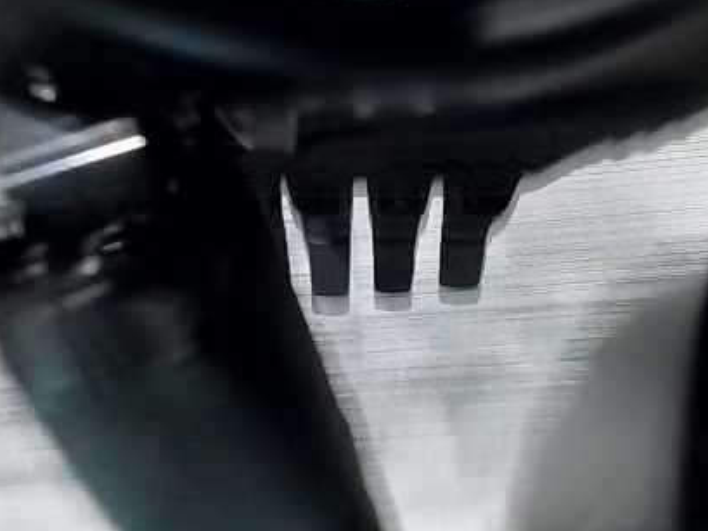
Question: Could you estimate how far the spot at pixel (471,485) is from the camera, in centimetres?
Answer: 58.1 centimetres

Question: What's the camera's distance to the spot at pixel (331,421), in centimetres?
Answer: 8.2 centimetres

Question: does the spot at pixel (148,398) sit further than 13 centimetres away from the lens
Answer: No

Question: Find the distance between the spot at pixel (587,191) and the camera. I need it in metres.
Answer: 0.599 metres

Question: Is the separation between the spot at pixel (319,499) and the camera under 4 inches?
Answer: Yes

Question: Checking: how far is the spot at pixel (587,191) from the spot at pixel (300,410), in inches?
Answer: 23.7 inches

